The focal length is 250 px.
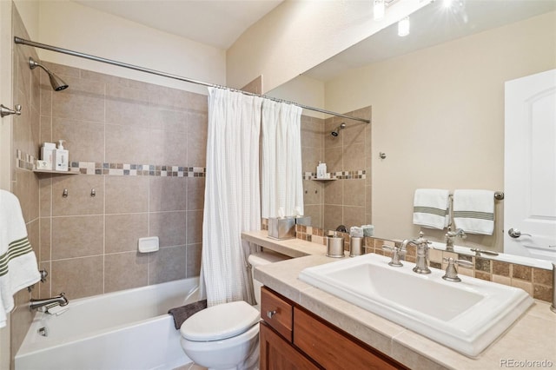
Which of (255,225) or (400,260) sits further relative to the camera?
(255,225)

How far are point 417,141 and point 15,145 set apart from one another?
2.07 meters

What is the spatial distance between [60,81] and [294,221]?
6.33ft

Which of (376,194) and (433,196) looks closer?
(433,196)

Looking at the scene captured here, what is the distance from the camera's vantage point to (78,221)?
6.61ft

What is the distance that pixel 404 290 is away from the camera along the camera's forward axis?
3.15 ft

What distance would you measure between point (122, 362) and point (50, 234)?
1.15 meters

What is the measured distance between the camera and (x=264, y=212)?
206cm

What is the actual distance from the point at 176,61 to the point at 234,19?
0.73 m

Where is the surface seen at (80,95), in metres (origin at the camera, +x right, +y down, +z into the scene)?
(-1.62, -0.73, 2.02)

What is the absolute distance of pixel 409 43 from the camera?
3.83 ft

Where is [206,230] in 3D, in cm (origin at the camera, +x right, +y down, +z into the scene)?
(-54, 35, 186)

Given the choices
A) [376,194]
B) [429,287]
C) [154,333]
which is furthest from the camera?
[154,333]

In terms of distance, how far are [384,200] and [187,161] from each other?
1936 mm

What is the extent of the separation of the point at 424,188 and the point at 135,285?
2.42 meters

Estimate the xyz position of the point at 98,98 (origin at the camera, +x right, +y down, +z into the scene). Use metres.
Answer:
(-1.52, -0.73, 2.09)

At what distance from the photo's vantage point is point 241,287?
194cm

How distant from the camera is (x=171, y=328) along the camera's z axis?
1.70 meters

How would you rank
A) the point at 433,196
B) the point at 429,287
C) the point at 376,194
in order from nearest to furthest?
the point at 429,287 < the point at 433,196 < the point at 376,194

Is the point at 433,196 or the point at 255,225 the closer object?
the point at 433,196

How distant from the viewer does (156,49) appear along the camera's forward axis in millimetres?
2371

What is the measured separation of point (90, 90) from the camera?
206 cm

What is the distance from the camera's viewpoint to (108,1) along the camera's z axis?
1999 mm
